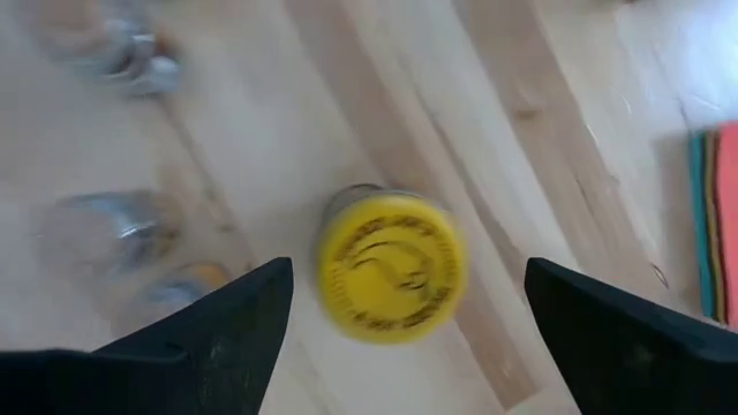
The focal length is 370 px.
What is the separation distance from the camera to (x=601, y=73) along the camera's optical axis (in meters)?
0.23

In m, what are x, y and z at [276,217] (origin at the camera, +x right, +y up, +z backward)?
(-0.058, -0.004, -0.218)

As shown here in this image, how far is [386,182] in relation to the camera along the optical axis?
22.3 centimetres

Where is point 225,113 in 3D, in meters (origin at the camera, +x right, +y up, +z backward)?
(-0.084, 0.054, -0.209)

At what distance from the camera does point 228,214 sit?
215 mm

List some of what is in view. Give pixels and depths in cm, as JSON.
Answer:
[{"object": "yellow-lidded jar", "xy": [390, 265], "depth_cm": 11.6}]

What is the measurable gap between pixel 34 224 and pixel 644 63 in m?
0.37

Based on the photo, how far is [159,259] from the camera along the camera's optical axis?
0.700 feet

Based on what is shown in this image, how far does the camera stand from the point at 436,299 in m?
0.12

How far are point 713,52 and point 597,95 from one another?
0.08 m

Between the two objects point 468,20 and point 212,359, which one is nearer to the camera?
point 212,359

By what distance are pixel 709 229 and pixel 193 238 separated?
0.32 metres

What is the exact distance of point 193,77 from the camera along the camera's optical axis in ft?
0.68

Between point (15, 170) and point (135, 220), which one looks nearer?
point (135, 220)

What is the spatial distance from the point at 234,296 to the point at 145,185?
0.17 meters

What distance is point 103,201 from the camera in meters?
0.16

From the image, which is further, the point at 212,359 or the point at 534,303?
the point at 534,303

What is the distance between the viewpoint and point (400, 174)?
223 millimetres
